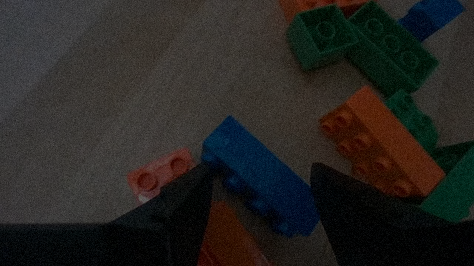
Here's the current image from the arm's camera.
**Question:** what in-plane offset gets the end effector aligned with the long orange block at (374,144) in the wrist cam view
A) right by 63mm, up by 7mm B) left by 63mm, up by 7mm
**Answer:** A)

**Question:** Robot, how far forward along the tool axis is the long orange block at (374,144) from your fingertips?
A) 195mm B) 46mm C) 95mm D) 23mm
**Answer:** D)

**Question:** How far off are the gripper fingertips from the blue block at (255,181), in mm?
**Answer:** 3mm

